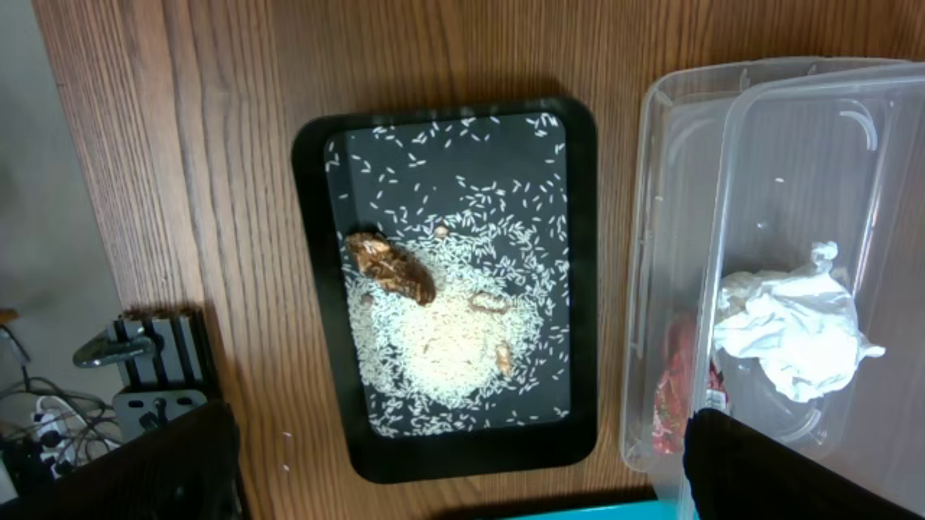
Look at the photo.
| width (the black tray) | 206mm. |
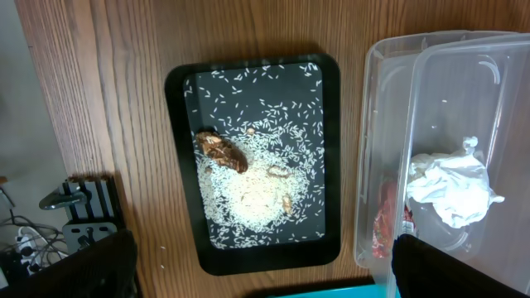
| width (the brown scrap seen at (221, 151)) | 28mm. |
